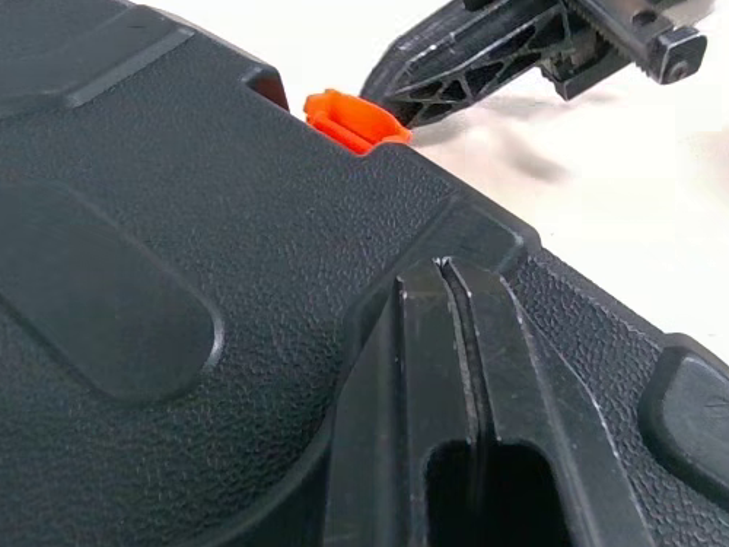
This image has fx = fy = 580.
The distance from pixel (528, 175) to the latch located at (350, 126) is 60 mm.
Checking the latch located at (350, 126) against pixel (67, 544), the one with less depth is pixel (67, 544).
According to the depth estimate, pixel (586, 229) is 166 mm from the camera.
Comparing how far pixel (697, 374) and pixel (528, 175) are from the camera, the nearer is pixel (697, 374).
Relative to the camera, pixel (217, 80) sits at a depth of 146 mm.
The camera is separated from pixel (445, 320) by 73 mm.
